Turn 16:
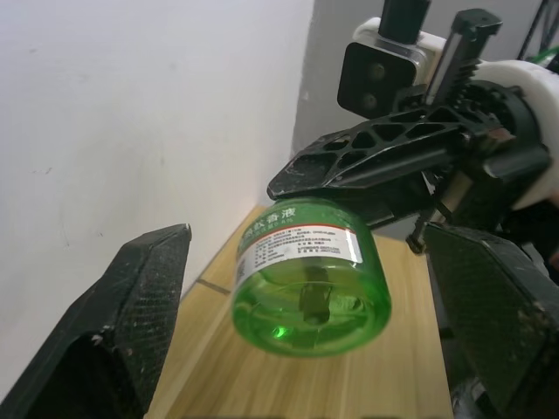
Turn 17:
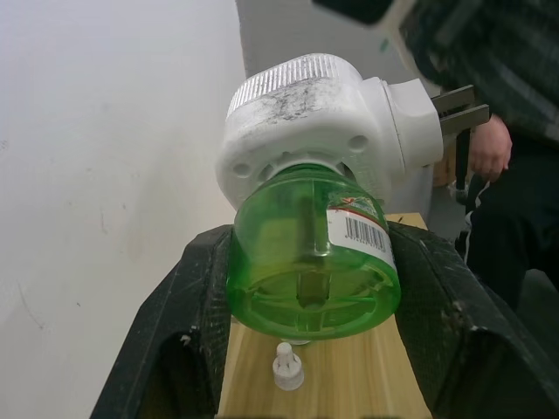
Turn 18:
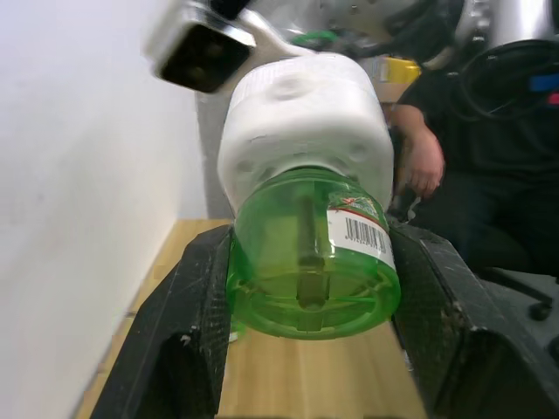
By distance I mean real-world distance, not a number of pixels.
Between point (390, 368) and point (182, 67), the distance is 31 cm.
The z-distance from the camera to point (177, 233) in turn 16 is 9 cm.
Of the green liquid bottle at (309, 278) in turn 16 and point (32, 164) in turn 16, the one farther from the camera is point (32, 164) in turn 16.
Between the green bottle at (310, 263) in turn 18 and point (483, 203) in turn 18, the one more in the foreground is the green bottle at (310, 263) in turn 18.
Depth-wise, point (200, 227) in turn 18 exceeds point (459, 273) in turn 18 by 48 cm.
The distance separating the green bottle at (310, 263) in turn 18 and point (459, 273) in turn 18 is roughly 3 cm.
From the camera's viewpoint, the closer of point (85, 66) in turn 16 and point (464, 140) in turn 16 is point (464, 140) in turn 16.
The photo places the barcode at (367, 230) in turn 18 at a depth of 8 cm.
